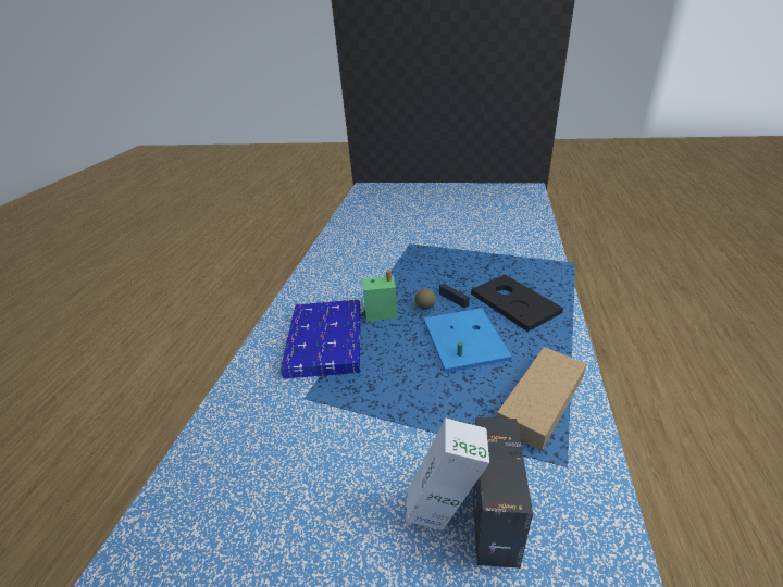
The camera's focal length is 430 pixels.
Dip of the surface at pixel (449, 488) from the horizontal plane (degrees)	90
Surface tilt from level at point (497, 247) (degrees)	0
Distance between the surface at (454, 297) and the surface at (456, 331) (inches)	4.1
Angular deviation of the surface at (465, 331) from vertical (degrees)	90
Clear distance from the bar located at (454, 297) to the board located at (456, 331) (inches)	0.8
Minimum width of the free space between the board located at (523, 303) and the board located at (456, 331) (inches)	1.0
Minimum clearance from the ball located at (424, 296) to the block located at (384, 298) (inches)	1.5
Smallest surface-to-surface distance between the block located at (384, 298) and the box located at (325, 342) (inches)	0.5
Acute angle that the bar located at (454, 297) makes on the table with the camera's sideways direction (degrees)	50
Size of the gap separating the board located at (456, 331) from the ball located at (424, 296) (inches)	1.0
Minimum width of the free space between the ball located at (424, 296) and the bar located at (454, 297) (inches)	1.3
